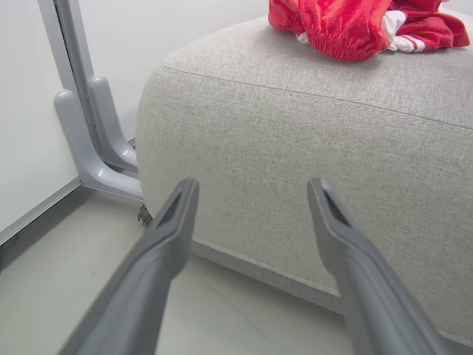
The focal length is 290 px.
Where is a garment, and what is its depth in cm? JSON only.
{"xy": [355, 7], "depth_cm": 25.1}
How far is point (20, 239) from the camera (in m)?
0.515
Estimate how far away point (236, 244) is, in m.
0.356
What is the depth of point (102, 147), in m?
0.590
